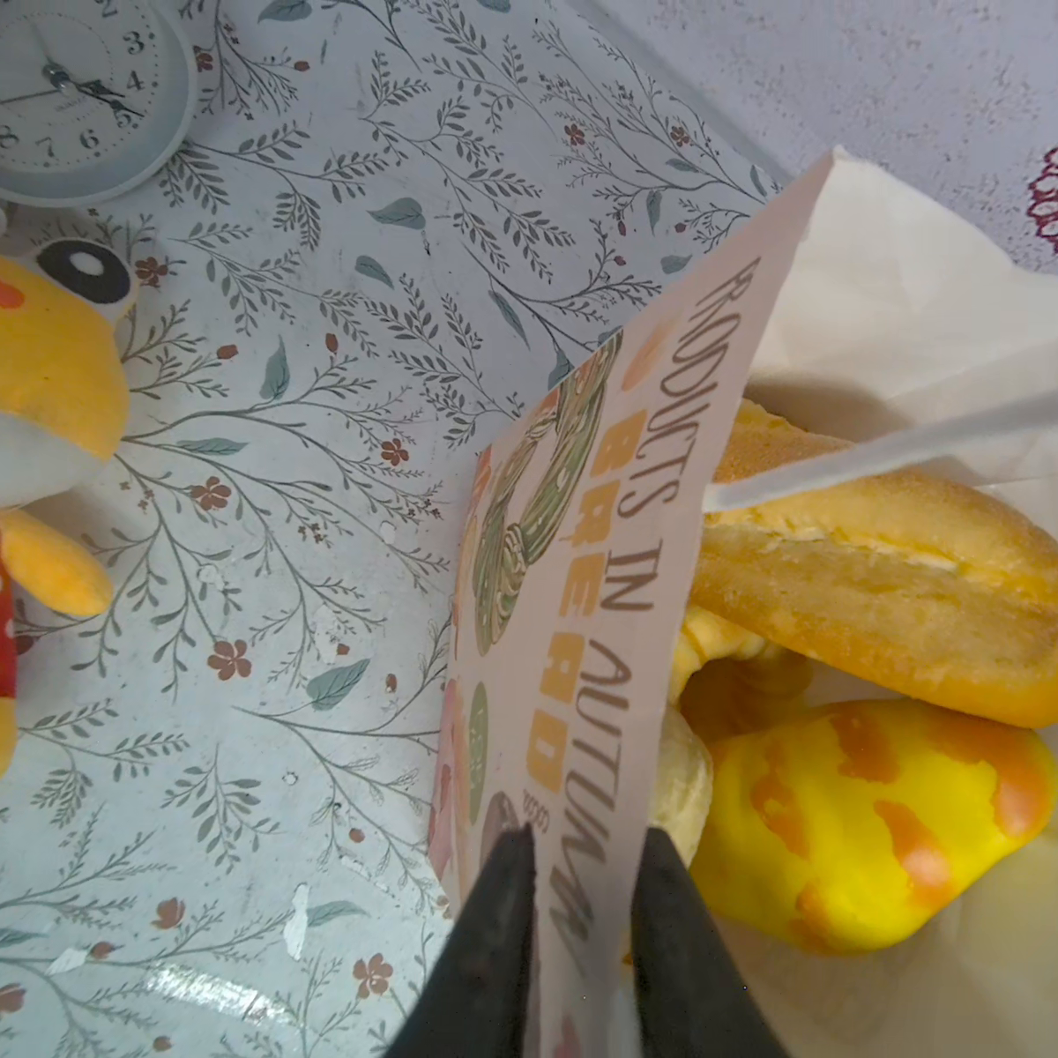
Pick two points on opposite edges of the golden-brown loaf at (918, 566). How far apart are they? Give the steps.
True size ≈ 5.4 cm
Endpoints: (876, 684), (950, 481)
Size in pixels = √((950 - 876)² + (684 - 481)²) = 216 px
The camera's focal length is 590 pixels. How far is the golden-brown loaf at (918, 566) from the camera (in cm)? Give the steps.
Depth = focal length · true size / size in pixels = 590 · 5.4 / 216 = 14.8 cm
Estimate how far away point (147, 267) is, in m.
0.292
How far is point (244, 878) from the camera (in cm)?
28.0
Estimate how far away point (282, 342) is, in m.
0.315
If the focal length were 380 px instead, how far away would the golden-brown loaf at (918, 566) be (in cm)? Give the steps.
Depth = focal length · true size / size in pixels = 380 · 5.4 / 216 = 9.5 cm
